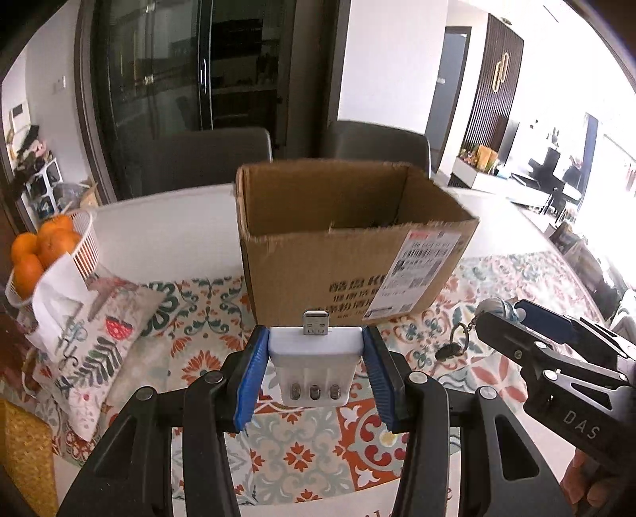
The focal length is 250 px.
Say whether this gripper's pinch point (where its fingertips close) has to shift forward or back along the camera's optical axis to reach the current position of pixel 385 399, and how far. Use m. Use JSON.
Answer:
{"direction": "back", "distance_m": 0.054}

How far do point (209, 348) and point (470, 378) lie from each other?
331 millimetres

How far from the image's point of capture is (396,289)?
0.25 meters

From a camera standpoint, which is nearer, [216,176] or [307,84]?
[216,176]

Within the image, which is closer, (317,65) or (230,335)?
(230,335)

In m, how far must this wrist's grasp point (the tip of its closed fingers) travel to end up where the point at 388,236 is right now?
0.10

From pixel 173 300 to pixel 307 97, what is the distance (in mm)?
1460

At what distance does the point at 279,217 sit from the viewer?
31.7 centimetres

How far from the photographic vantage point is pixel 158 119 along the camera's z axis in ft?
3.33

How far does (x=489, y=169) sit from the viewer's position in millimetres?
2002

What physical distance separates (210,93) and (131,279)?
1232 millimetres

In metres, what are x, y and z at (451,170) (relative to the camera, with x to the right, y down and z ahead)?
(1.622, -1.189, 2.419)

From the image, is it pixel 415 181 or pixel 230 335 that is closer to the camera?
pixel 230 335

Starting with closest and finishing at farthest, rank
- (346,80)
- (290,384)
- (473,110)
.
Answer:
(290,384) → (346,80) → (473,110)

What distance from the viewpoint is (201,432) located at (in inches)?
2.05

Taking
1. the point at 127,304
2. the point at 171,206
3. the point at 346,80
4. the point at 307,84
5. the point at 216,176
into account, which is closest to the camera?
the point at 127,304

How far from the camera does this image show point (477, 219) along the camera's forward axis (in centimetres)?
21.4

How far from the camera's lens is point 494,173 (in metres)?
2.06

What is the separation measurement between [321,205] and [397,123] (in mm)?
1325

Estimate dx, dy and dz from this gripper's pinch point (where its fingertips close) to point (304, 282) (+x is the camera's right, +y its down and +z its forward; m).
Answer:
(-0.009, -0.025, 0.072)

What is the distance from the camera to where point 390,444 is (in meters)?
0.20

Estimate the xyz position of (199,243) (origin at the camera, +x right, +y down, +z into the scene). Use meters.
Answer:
(-0.197, -0.045, 0.383)

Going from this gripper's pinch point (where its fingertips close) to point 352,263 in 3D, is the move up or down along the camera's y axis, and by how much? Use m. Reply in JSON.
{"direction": "up", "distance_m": 0.041}

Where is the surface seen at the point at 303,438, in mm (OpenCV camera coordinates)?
(-12, 167, 202)

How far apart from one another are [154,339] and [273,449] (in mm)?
197

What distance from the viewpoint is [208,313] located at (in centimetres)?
29.3

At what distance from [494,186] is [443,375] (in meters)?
2.86
